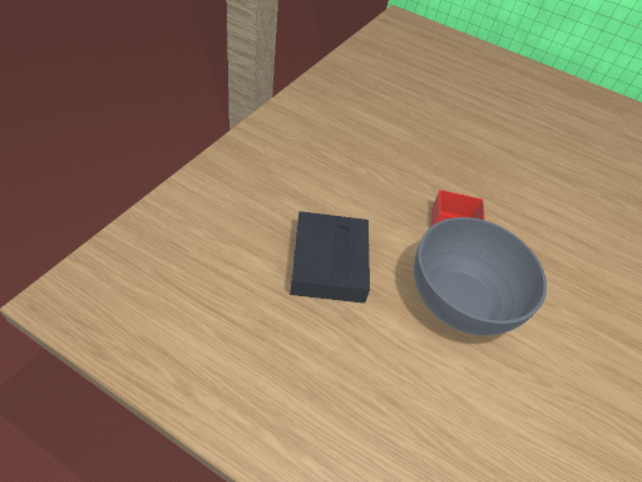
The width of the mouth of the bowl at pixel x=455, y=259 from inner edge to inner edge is 6 inches.
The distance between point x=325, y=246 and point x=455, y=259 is 7 inches.
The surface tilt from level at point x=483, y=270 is 43 degrees.
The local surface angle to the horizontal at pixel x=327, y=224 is 0 degrees.
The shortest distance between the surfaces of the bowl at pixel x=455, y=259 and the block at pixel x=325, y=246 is 2 inches.
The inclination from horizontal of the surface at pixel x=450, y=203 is 90 degrees.
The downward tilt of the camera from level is 50 degrees.
